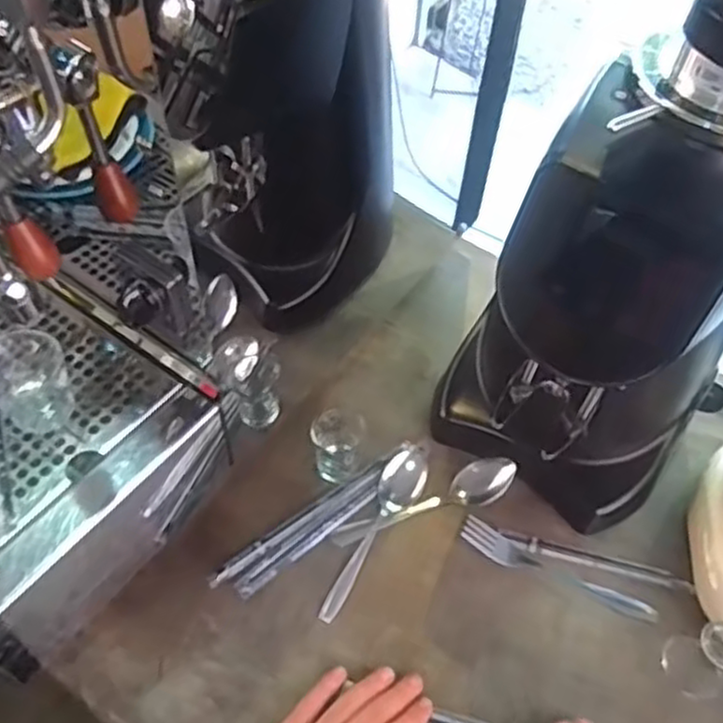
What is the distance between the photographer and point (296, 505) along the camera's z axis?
637 mm

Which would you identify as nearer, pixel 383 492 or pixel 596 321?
pixel 596 321

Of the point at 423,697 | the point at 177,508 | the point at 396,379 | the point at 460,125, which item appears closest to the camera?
the point at 423,697

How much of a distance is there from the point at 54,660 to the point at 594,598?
43.0 centimetres

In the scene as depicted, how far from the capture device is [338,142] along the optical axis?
685 mm

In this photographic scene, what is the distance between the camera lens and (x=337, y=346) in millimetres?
738

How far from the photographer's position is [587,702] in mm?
555

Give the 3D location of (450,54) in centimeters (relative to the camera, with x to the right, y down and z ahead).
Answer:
(16.9, -58.0, 139.2)

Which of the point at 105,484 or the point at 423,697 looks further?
the point at 423,697

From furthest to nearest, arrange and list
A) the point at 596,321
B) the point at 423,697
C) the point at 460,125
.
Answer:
the point at 460,125 → the point at 423,697 → the point at 596,321

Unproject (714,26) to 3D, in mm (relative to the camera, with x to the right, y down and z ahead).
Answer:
(202, -191, 416)

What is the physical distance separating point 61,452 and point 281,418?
0.765ft

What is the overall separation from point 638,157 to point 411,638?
1.291ft

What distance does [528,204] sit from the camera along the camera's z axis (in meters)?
0.44

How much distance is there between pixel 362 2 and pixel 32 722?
1.24 meters

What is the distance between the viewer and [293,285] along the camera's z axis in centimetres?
73.9

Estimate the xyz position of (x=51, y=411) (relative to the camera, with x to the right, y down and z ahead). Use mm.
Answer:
(-209, 34, 498)

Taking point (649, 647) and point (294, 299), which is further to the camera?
point (294, 299)

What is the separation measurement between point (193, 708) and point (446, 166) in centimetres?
120.3

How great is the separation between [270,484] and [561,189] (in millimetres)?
360

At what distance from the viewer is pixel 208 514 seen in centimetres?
62.7

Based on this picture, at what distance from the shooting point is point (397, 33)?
1.48m

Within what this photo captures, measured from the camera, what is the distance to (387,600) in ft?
1.95
